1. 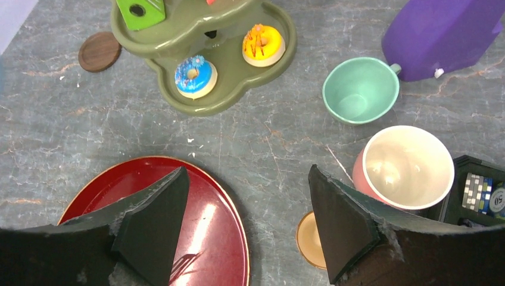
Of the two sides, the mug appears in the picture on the right.
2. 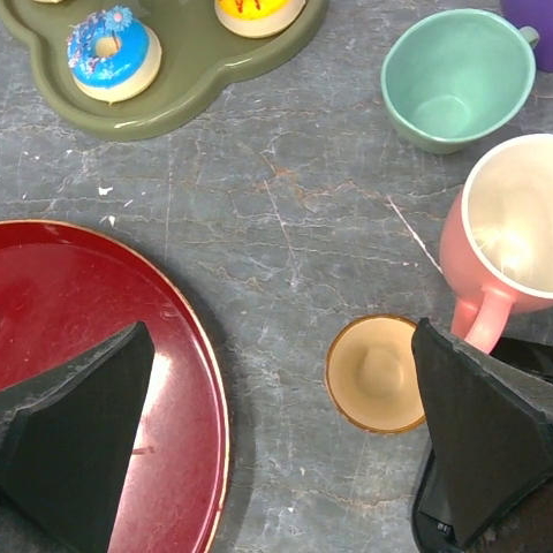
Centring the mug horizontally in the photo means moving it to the left.
